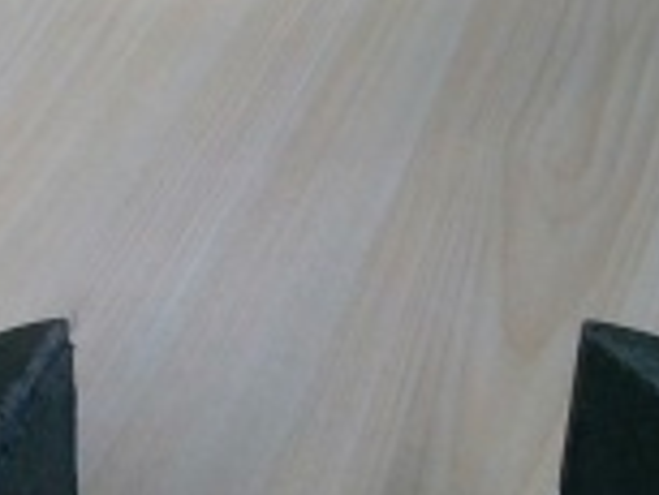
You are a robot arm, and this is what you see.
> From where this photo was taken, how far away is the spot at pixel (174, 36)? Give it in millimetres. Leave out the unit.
258
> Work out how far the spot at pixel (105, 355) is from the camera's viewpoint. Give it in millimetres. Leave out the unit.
189
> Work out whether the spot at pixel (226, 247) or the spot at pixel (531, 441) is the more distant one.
spot at pixel (226, 247)
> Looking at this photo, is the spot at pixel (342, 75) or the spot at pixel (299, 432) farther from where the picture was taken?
spot at pixel (342, 75)
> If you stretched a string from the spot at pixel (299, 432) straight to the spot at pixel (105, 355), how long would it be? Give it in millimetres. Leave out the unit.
44
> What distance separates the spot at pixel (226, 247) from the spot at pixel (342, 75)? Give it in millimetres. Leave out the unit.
65
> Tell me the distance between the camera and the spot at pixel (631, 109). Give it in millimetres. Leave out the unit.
242
